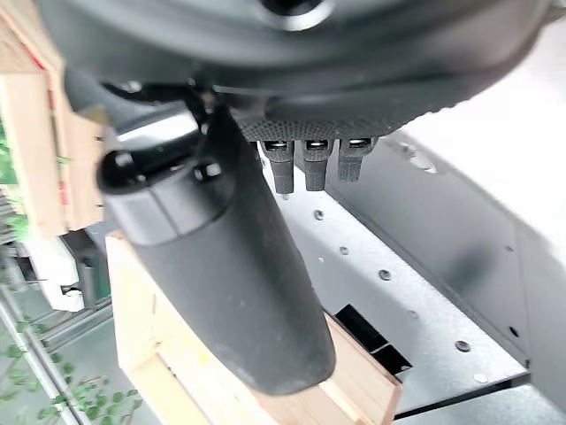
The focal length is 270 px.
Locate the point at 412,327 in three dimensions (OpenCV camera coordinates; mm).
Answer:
(141, 115, 289)

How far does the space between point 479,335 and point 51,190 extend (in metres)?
0.73

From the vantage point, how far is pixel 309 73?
0.171 feet

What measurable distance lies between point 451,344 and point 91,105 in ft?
1.11

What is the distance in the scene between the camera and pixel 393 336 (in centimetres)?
30.4

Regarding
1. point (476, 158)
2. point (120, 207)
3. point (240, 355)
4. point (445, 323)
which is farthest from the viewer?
point (476, 158)

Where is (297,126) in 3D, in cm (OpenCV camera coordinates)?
(0.4, -2.7, 7.5)

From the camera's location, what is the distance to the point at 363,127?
0.250 ft

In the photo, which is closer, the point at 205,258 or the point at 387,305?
the point at 205,258

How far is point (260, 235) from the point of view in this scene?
7.4 centimetres

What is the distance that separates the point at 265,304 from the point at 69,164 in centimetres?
61.5

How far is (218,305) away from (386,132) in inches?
2.77

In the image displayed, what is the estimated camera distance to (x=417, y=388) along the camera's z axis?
11.95 inches

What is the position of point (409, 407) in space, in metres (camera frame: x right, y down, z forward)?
(0.150, 0.221, 0.316)

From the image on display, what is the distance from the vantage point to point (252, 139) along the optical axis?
0.283ft

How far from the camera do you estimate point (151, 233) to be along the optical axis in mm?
63

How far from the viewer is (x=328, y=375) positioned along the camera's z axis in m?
0.11

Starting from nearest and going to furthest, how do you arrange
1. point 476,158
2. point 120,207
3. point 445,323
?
point 120,207
point 445,323
point 476,158

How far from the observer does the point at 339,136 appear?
85 millimetres

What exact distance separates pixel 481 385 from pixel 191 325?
0.32 m

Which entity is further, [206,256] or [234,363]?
[234,363]

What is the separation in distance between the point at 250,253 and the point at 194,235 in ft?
0.05

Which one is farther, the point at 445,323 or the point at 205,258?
the point at 445,323
